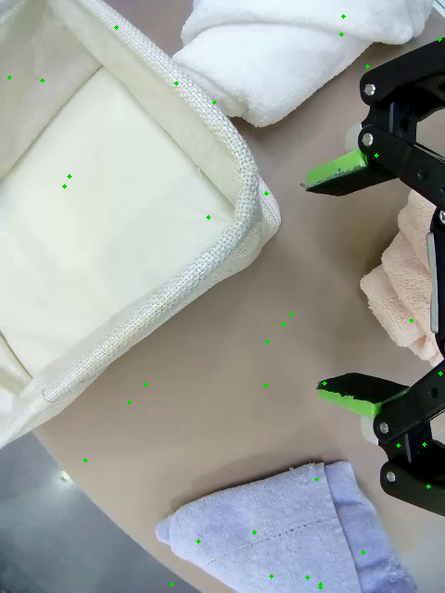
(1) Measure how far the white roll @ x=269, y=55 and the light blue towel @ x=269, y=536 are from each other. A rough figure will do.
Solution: around 0.32 m
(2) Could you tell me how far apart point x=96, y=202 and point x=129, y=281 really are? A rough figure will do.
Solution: around 0.07 m
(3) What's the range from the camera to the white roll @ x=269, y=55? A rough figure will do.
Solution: around 0.16 m
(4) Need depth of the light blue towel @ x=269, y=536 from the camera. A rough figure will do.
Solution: around 0.20 m
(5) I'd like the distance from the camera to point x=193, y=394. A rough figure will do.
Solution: around 0.27 m
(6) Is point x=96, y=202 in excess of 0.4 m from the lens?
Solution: no
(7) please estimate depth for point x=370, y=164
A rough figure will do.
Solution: around 0.10 m
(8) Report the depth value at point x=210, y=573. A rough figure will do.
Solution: around 0.21 m
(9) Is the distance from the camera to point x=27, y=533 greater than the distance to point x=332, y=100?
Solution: yes
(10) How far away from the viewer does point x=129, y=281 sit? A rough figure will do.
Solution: around 0.25 m
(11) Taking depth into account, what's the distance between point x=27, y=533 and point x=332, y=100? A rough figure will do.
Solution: around 2.62 m
